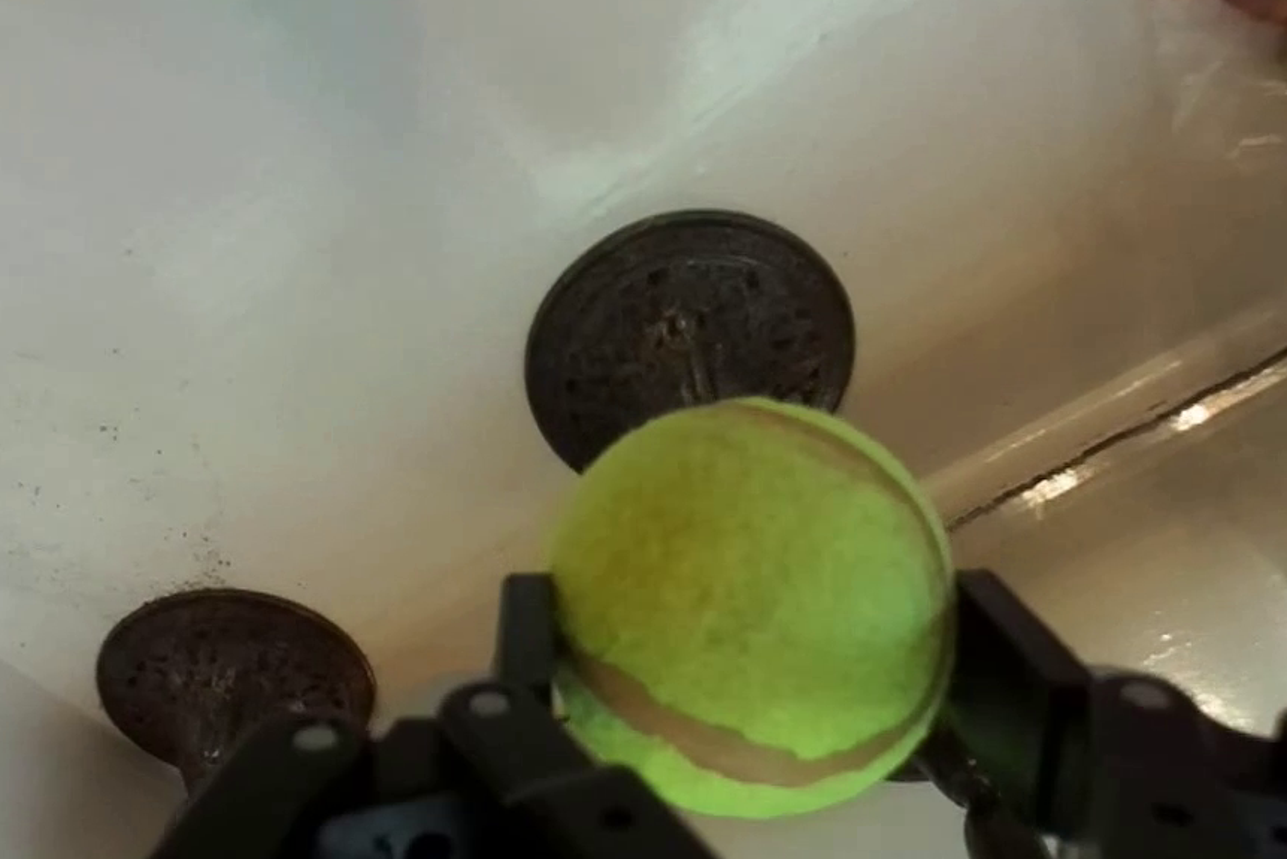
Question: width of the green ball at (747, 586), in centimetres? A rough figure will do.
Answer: The true width of the green ball at (747, 586) is 5 cm.

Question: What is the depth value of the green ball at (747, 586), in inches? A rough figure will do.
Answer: In this image, the depth of the green ball at (747, 586) is roughly 5 in.

